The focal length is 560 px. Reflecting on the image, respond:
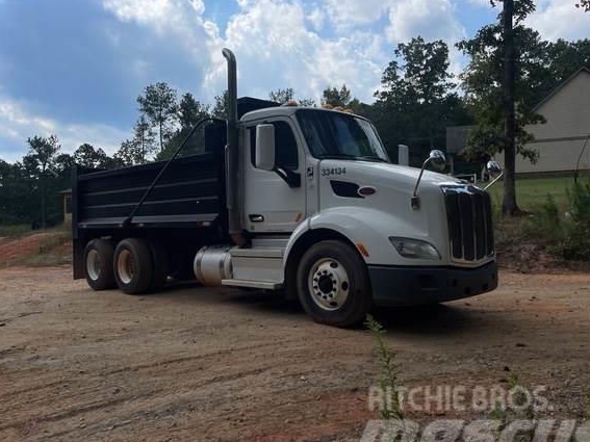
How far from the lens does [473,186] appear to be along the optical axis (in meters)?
6.72

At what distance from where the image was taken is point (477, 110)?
16.3 metres

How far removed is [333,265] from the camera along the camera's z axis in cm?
650

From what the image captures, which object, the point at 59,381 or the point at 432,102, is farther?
the point at 432,102

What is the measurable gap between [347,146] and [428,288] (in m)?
2.44

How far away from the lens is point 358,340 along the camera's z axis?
587cm

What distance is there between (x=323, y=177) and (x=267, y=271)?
148cm

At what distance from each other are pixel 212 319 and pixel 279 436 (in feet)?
12.8

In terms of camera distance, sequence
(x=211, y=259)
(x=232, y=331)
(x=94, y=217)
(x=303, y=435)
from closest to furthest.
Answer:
(x=303, y=435) < (x=232, y=331) < (x=211, y=259) < (x=94, y=217)

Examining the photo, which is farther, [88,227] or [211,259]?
[88,227]

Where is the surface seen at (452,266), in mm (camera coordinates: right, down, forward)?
(1683, 490, 6006)

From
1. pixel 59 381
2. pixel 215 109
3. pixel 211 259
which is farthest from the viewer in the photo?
pixel 215 109

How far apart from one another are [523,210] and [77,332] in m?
13.1

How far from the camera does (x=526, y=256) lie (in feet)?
41.2

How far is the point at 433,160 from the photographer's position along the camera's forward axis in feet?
19.2

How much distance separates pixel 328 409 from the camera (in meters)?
3.95

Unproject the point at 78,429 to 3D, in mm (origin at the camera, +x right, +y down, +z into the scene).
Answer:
(-1472, 1415, 3798)

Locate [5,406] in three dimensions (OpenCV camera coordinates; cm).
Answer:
(-225, 144, 432)

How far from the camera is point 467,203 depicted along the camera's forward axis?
6319 mm

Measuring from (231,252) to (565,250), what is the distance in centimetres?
806

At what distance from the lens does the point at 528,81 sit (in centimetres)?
1621

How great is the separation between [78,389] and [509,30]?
15.2 meters

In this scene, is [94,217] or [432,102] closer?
[94,217]
